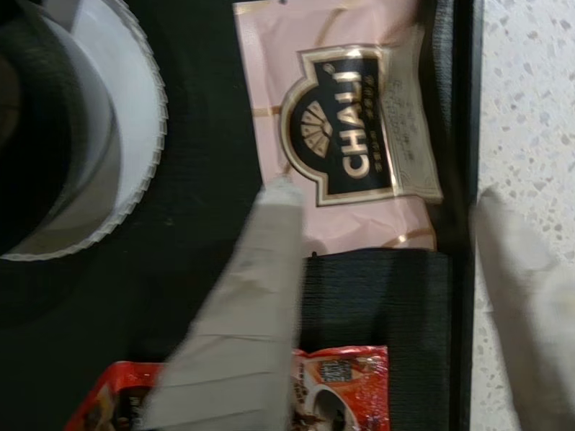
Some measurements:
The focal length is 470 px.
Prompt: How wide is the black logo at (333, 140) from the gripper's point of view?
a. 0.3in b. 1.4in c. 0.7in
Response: b

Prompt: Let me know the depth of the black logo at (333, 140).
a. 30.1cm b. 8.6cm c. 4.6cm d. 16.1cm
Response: d

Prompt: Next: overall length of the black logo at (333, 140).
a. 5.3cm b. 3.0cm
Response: a

